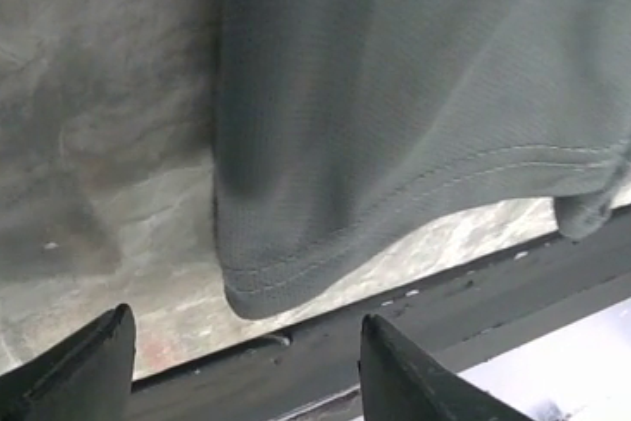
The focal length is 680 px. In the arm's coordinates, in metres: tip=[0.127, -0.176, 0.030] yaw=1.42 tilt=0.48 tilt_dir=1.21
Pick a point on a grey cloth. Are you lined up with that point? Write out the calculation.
Grey cloth: pixel (478, 16)
Spot straight below the gripper: (198, 237)
Error right in the picture ≈ 0.060 m
Error up in the picture ≈ 0.050 m
Picture right, in the arm's axes = (cos(yaw), sin(yaw)) = (cos(1.42), sin(1.42)) = (0.150, 0.989)
Picture up, in the arm's axes = (-sin(yaw), cos(yaw)) = (-0.989, 0.150)
Move = error right · picture right + error up · picture up = 0.060 · (0.150, 0.989) + 0.050 · (-0.989, 0.150) = (-0.040, 0.067) m
Goal = tip + move = (0.127, -0.176) + (-0.040, 0.067) = (0.087, -0.109) m
Distance to move = √((-0.040)² + 0.067²) = 0.078 m
Lined up (within 0.02 m)? 0.078 ≥ 0.02, so no
